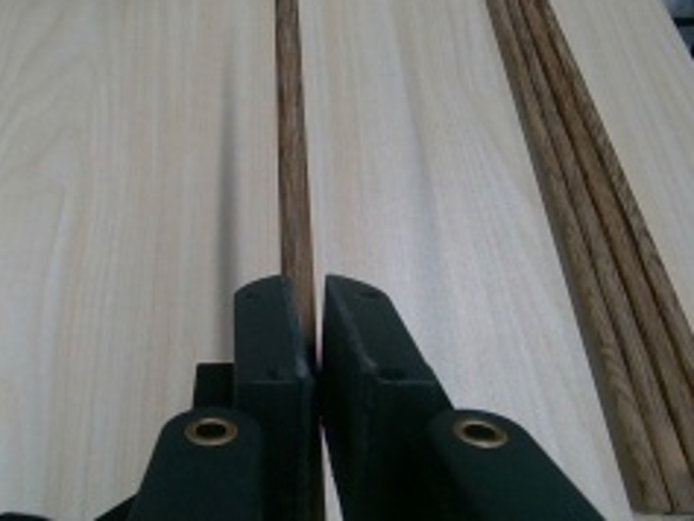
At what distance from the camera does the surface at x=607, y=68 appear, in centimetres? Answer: 25.2 cm
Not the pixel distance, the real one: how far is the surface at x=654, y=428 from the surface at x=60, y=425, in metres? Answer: 0.157 m
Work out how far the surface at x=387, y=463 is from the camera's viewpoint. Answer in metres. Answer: 0.075 m
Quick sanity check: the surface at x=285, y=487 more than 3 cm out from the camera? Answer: Yes
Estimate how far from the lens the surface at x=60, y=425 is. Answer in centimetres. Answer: 16.6 cm
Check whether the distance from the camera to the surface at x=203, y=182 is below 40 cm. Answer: Yes
